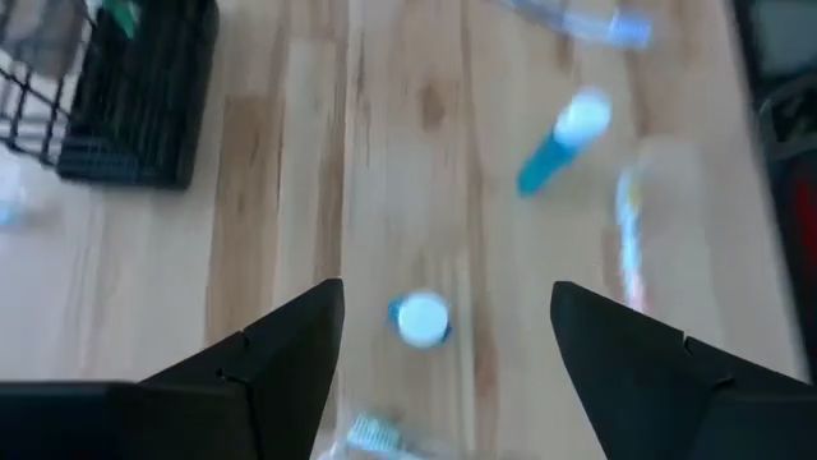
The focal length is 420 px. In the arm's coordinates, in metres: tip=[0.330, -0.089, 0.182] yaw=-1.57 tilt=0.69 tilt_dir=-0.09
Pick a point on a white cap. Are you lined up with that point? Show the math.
White cap: pixel (424, 308)
Going straight down, the gripper lands at: (422, 335)
Gap right in the picture ≈ 0.001 m
Gap up in the picture ≈ 0.012 m
Picture right, in the arm's axes = (cos(yaw), sin(yaw)) = (cos(-1.57), sin(-1.57)) = (0.001, -1.000)
Picture up, in the arm's axes = (-sin(yaw), cos(yaw)) = (1.000, 0.001)
Move = gap right · picture right + gap up · picture up = 0.001 · (0.001, -1.000) + 0.012 · (1.000, 0.001) = (0.012, -0.001) m
New position = tip + move = (0.330, -0.089) + (0.012, -0.001) = (0.342, -0.090) m
Distance to move = √(0.012² + (-0.001)²) = 0.012 m
Lined up (within 0.02 m)? 0.012 < 0.02, so yes
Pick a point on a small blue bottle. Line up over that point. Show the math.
Small blue bottle: pixel (582, 122)
Going straight down, the gripper lands at: (422, 335)
Gap right in the picture ≈ 0.083 m
Gap up in the picture ≈ 0.108 m
Picture right, in the arm's axes = (cos(yaw), sin(yaw)) = (cos(-1.57), sin(-1.57)) = (0.001, -1.000)
Picture up, in the arm's axes = (-sin(yaw), cos(yaw)) = (1.000, 0.001)
Move = gap right · picture right + gap up · picture up = 0.083 · (0.001, -1.000) + 0.108 · (1.000, 0.001) = (0.108, -0.083) m
New position = tip + move = (0.330, -0.089) + (0.108, -0.083) = (0.438, -0.172) m
Distance to move = √(0.108² + (-0.083)²) = 0.136 m
Lined up already (within 0.02 m)? 0.136 ≥ 0.02, so no
